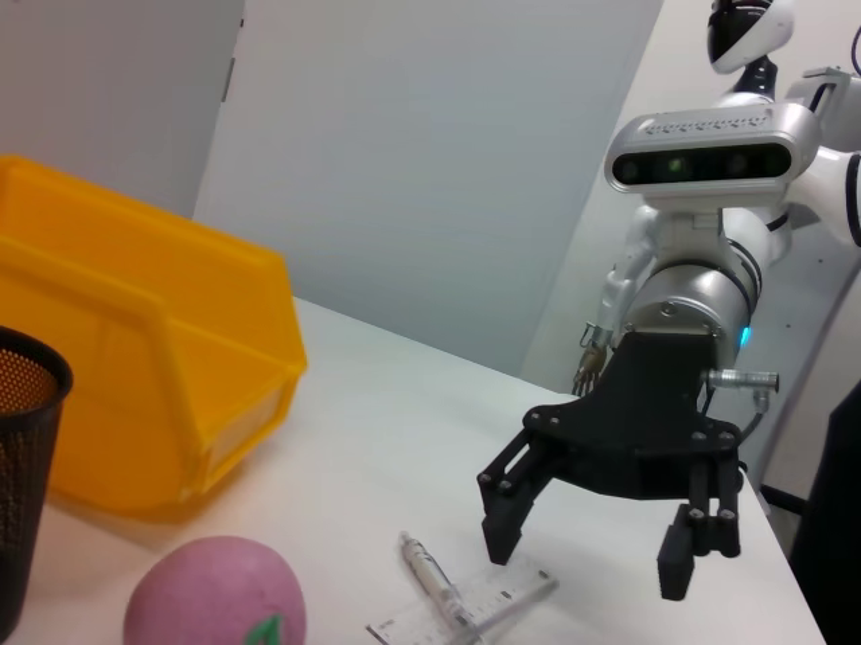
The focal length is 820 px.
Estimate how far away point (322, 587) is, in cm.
40.5
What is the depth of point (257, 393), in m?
0.444
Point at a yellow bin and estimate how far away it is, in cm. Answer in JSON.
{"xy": [136, 364], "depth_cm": 37.0}
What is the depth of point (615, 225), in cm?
255.8
